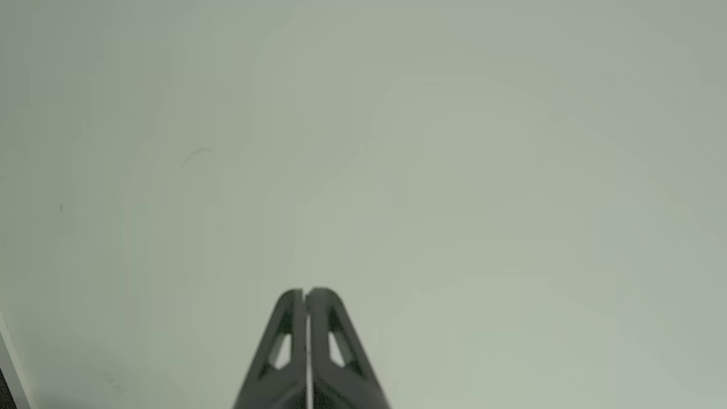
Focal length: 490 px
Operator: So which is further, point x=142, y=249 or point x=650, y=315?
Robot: point x=650, y=315
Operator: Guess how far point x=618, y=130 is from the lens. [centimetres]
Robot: 60.2
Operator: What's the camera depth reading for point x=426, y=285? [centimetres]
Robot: 66.1
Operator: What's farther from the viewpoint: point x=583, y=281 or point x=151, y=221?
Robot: point x=583, y=281
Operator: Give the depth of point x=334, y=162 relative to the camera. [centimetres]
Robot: 58.3
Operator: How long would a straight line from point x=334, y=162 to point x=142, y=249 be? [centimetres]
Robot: 27.4
